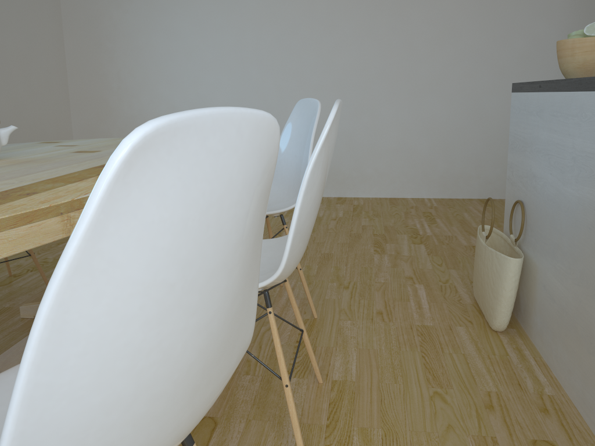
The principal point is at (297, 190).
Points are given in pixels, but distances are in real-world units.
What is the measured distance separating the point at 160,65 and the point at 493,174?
3.10 metres

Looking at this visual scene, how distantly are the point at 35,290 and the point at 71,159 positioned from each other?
1230 mm

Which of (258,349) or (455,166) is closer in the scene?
(258,349)

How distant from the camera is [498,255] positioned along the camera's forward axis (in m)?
1.92

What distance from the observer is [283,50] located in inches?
177

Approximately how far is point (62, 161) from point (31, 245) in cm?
73

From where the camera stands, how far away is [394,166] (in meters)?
4.55

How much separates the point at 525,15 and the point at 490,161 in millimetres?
1210

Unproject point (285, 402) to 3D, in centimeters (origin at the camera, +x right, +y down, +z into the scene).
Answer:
(-4, 64, 155)

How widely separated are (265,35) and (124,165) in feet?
14.1

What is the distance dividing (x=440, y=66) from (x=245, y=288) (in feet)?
13.3

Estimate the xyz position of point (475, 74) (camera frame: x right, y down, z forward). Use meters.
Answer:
(1.49, -0.97, 4.32)

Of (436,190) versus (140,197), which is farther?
(436,190)

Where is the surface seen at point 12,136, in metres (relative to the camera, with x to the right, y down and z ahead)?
(-2.25, -0.43, 4.06)

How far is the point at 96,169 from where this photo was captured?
137 centimetres

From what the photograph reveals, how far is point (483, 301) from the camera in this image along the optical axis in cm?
208

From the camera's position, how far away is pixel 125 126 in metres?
4.81

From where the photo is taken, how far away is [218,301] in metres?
0.60

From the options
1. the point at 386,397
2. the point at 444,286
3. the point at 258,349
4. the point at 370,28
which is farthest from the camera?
the point at 370,28

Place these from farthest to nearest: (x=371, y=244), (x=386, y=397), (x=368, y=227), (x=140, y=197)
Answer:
(x=368, y=227)
(x=371, y=244)
(x=386, y=397)
(x=140, y=197)

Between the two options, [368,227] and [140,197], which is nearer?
[140,197]

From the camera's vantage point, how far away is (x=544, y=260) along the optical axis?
70.1 inches

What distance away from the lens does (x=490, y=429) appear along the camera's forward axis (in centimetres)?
141
